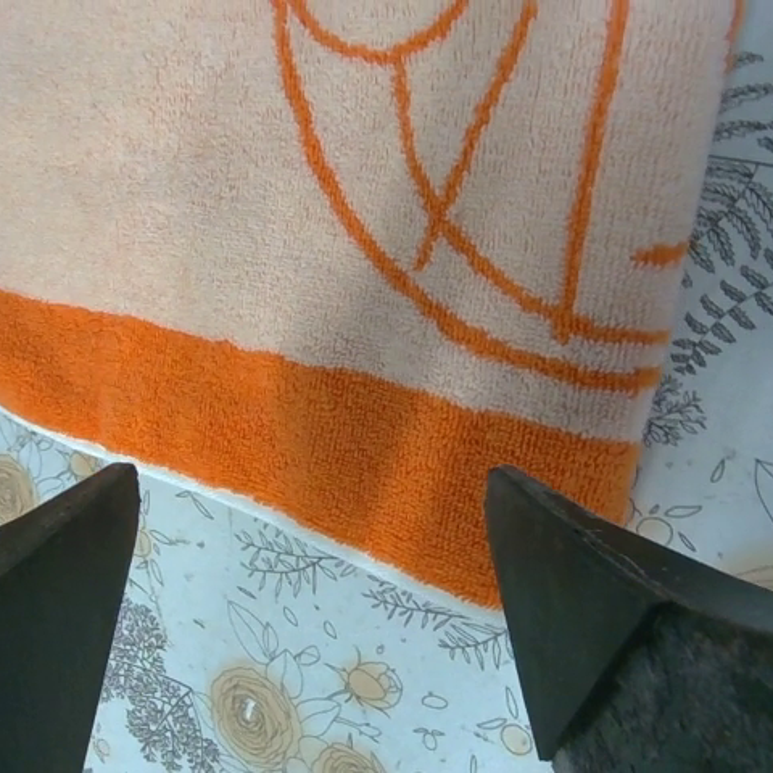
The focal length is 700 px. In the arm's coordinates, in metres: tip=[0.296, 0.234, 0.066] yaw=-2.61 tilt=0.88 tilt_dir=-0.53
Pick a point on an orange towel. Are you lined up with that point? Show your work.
Orange towel: at (271, 234)
Spot straight below the gripper: (405, 435)
Error right in the image: about -0.041 m
Error up in the image: about 0.056 m
Image right, in the arm's axes = (cos(yaw), sin(yaw)) = (cos(-2.61), sin(-2.61)) = (-0.862, -0.507)
Image up, in the arm's axes = (-sin(yaw), cos(yaw)) = (0.507, -0.862)
Move = error right * image right + error up * image up = -0.041 * (-0.862, -0.507) + 0.056 * (0.507, -0.862) = (0.064, -0.027) m
Goal = tip + move = (0.296, 0.234) + (0.064, -0.027) = (0.360, 0.207) m
Distance to move = sqrt(0.064^2 + (-0.027)^2) = 0.069 m
Lined up (within 0.02 m)? 0.069 >= 0.02, so no
